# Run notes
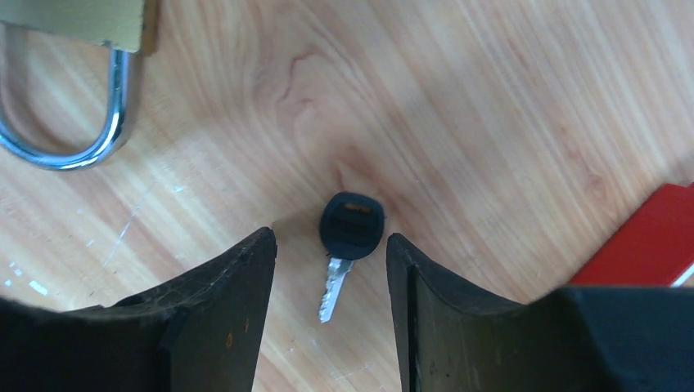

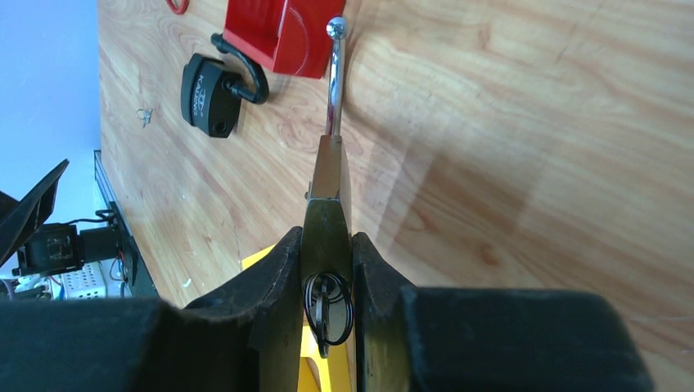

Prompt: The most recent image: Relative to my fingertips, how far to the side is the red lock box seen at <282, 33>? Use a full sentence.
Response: The lateral offset of the red lock box seen at <282, 33> from the gripper fingertips is 0.9 in left.

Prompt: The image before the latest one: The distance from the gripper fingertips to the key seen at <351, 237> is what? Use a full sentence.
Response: The separation between the fingertips and the key seen at <351, 237> measures 0.4 in.

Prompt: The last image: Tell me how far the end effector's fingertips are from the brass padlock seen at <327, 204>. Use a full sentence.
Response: From the fingertips, the distance to the brass padlock seen at <327, 204> comes to 1.5 in.

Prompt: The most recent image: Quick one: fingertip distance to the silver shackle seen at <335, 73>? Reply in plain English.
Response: Straight-line range from the fingertips to the silver shackle seen at <335, 73>: 3.3 in.

